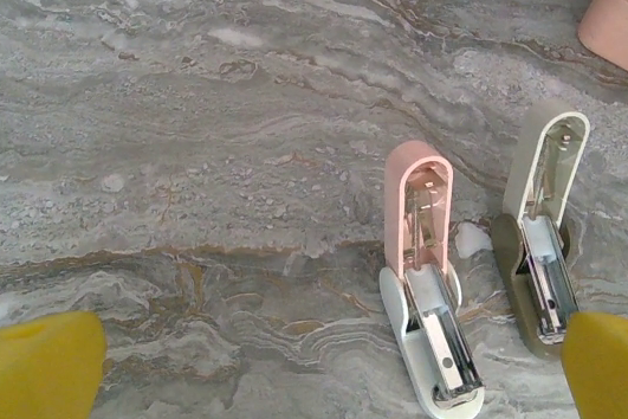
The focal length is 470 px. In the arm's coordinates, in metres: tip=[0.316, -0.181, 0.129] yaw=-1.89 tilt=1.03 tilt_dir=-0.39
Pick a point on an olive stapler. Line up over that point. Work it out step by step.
Olive stapler: at (538, 236)
Spot straight below the gripper: (299, 401)
Gap right in the image ≈ 0.105 m
Gap up in the image ≈ 0.066 m
Image right, in the arm's axes = (cos(yaw), sin(yaw)) = (cos(-1.89), sin(-1.89)) = (-0.314, -0.949)
Image up, in the arm's axes = (-sin(yaw), cos(yaw)) = (0.949, -0.314)
Move = gap right × image right + gap up × image up = 0.105 × (-0.314, -0.949) + 0.066 × (0.949, -0.314) = (0.030, -0.120) m
New position = tip + move = (0.316, -0.181) + (0.030, -0.120) = (0.346, -0.301) m
Distance to move = √(0.030² + (-0.120)²) = 0.124 m
Already lined up (within 0.02 m)? 0.124 ≥ 0.02, so no
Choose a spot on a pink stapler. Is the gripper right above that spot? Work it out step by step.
Pink stapler: at (425, 269)
Spot straight below the gripper: (299, 401)
Gap right in the image ≈ 0.050 m
Gap up in the image ≈ 0.049 m
Image right, in the arm's axes = (cos(yaw), sin(yaw)) = (cos(-1.89), sin(-1.89)) = (-0.314, -0.949)
Image up, in the arm's axes = (-sin(yaw), cos(yaw)) = (0.949, -0.314)
Move = gap right × image right + gap up × image up = 0.050 × (-0.314, -0.949) + 0.049 × (0.949, -0.314) = (0.031, -0.063) m
New position = tip + move = (0.316, -0.181) + (0.031, -0.063) = (0.347, -0.244) m
Distance to move = √(0.031² + (-0.063)²) = 0.070 m
Lined up (within 0.02 m)? 0.070 ≥ 0.02, so no
